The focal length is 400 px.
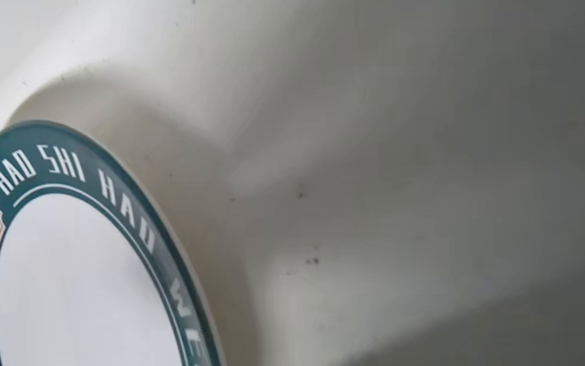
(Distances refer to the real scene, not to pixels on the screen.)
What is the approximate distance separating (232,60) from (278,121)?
0.78 inches

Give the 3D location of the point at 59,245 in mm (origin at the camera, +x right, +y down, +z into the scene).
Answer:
(-90, 22, 137)

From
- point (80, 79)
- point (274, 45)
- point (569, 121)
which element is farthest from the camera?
point (80, 79)

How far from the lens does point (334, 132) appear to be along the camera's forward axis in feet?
0.323

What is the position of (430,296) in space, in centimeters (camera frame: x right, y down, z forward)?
(2.7, 2.2, 9.2)

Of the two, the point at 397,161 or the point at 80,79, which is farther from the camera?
the point at 80,79

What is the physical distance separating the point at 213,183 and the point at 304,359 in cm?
5.1

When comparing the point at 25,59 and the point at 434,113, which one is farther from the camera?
the point at 25,59

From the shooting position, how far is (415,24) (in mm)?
91

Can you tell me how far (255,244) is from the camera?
0.109 m

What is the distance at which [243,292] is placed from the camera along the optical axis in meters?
0.111

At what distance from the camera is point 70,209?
13.0 cm

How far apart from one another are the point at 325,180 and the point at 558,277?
0.043 metres

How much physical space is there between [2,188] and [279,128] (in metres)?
0.124

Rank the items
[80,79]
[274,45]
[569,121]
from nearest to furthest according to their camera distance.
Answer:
[569,121]
[274,45]
[80,79]

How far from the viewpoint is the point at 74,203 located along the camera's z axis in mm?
128

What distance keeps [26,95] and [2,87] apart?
0.012 meters

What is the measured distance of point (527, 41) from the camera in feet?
0.278

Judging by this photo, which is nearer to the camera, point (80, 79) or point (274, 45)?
point (274, 45)

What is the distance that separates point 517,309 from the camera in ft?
0.281

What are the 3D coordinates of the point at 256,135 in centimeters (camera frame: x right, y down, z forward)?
(-1.0, -1.1, 10.7)

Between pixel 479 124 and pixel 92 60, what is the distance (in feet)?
0.380

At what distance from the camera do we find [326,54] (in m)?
0.098
